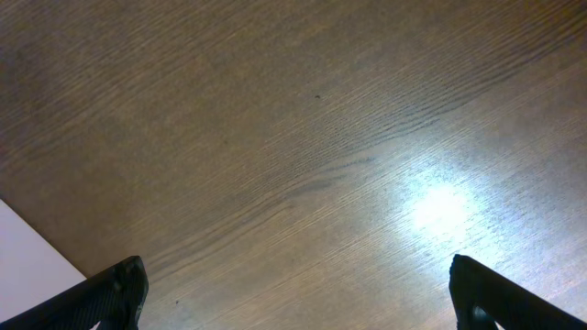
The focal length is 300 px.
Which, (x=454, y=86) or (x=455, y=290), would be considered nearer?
(x=455, y=290)

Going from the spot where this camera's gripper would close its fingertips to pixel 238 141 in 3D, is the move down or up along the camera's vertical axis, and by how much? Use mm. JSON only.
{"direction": "up", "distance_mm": 56}

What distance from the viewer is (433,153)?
0.308 m

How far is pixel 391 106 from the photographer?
0.959ft

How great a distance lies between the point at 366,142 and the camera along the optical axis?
299 millimetres

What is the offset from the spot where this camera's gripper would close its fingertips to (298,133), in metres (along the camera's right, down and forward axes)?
(0.008, -0.065, 0.196)

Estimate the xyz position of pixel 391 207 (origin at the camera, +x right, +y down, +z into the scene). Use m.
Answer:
(0.107, 0.047, 0.318)

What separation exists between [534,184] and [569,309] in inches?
7.37

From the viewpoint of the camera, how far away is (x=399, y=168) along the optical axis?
308 mm

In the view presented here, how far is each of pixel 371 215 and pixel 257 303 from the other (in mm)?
161

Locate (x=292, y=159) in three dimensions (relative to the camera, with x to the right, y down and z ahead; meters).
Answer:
(0.001, -0.005, 0.296)

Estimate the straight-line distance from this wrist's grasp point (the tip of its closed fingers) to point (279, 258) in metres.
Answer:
0.237

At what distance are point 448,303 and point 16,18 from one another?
522mm

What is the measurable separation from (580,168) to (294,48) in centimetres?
34.0

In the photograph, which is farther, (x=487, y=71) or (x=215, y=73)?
(x=487, y=71)

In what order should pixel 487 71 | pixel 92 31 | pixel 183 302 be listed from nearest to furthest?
pixel 92 31
pixel 487 71
pixel 183 302

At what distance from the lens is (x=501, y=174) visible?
0.320 metres

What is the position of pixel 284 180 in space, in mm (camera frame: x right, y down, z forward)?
(-6, 16, 301)

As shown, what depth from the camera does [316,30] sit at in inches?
10.62

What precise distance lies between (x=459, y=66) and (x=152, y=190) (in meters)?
0.325

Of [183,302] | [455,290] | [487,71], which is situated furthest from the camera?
[183,302]

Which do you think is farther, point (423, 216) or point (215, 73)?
point (423, 216)

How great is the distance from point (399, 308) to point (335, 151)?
21.0cm

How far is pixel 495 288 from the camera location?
0.243 ft

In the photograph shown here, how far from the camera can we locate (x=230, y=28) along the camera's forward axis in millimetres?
263

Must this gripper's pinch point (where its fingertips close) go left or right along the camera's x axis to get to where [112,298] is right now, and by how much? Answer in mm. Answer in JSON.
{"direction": "left", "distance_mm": 47}

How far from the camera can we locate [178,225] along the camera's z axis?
303 millimetres
